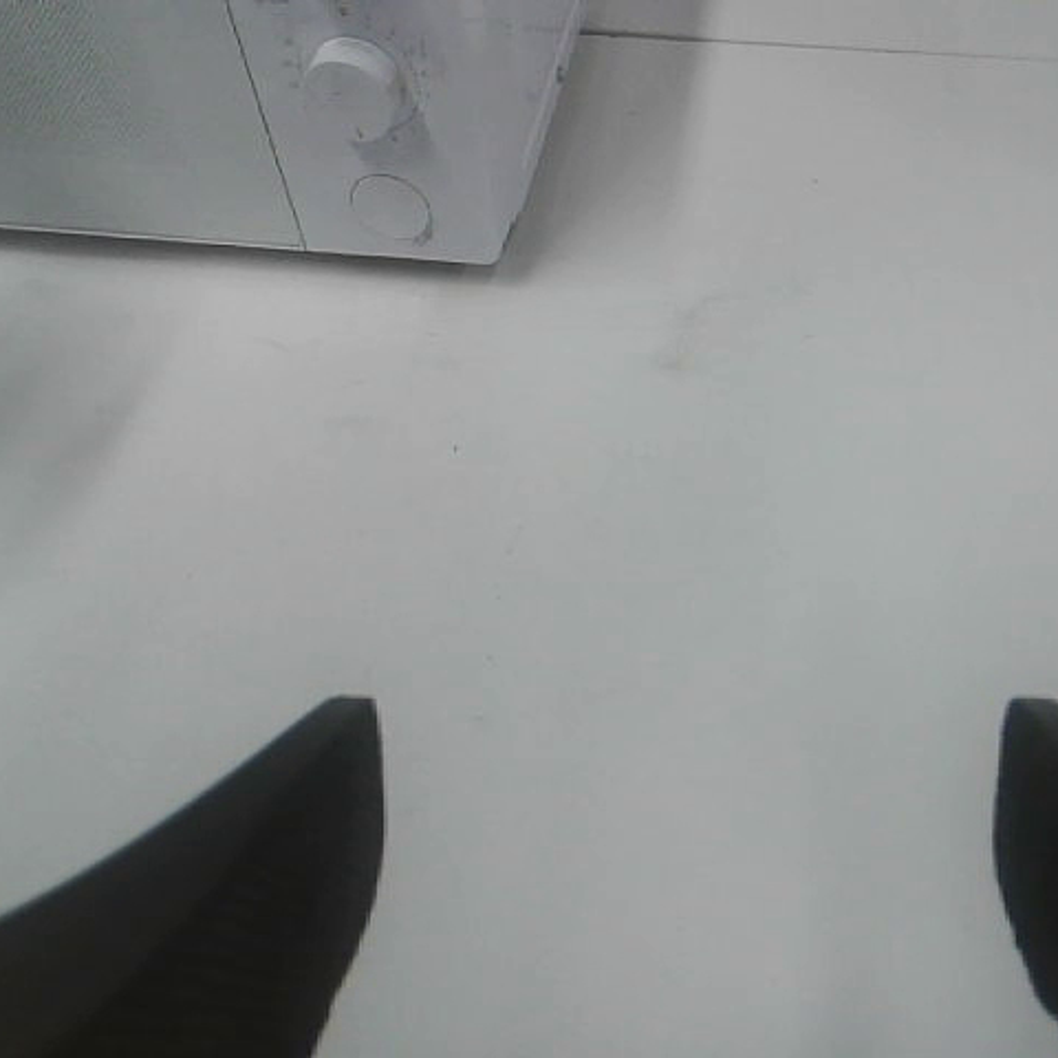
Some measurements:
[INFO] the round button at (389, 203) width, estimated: 3.4 cm
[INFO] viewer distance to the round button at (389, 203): 49.7 cm
